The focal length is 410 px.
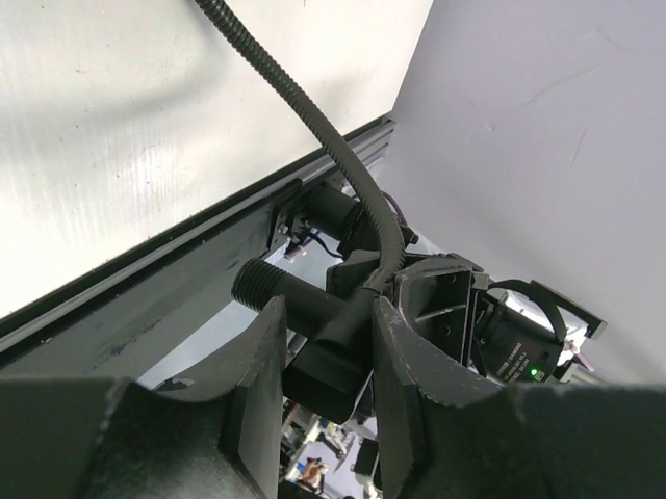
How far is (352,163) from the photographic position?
201 mm

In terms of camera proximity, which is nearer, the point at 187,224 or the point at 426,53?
the point at 187,224

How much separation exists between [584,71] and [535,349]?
0.52m

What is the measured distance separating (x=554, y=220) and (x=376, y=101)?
0.39 meters

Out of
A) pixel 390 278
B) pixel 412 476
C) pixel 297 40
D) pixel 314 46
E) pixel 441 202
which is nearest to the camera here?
pixel 412 476

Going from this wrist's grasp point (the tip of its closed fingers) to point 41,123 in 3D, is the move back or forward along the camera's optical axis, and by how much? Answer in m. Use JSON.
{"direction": "forward", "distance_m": 0.052}

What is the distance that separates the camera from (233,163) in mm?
372

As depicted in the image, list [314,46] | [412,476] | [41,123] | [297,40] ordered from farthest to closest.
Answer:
[314,46], [297,40], [41,123], [412,476]

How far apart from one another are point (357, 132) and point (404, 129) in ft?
0.58

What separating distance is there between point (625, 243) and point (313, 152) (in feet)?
1.87

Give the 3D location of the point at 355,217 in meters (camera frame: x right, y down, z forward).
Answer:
(0.025, -0.050, 0.534)

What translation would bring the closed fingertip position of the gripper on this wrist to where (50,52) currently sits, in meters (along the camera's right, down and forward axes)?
(-0.131, -0.112, 0.038)

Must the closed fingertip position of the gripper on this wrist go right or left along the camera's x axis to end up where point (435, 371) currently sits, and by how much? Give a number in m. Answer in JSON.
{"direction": "right", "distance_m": 0.021}

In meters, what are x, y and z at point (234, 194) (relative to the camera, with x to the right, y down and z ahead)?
(-0.100, -0.060, 0.402)

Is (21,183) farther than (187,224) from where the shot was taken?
No

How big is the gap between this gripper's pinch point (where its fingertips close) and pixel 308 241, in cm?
50.8

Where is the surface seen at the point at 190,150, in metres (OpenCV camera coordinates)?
(-0.111, -0.081, 0.310)

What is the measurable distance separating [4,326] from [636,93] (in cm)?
78.7

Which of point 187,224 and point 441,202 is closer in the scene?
point 187,224

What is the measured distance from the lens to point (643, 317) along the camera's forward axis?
745 millimetres

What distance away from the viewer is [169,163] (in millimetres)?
297

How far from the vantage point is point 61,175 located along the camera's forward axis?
8.89 inches

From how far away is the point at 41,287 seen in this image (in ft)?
0.84

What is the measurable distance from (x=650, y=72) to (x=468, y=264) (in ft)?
1.88

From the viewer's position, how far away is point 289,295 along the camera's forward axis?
0.16 meters

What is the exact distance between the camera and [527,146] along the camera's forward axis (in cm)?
69.9

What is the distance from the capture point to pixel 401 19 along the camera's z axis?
0.54m
